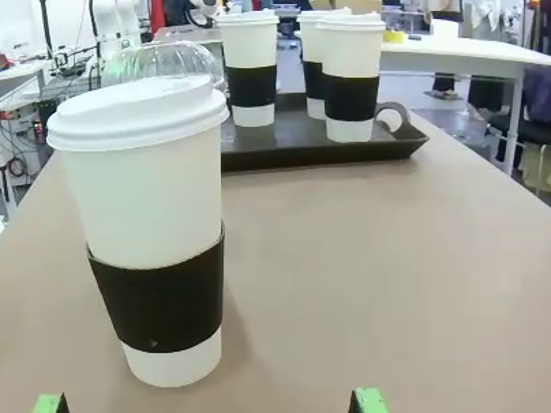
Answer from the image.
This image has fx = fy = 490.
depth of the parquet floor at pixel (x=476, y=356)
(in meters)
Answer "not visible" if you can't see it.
not visible
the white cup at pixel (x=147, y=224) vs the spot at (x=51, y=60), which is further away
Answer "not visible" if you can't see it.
spot at (x=51, y=60)
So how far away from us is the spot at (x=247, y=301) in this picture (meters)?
0.354
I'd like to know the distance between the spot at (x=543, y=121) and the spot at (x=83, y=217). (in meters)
3.023
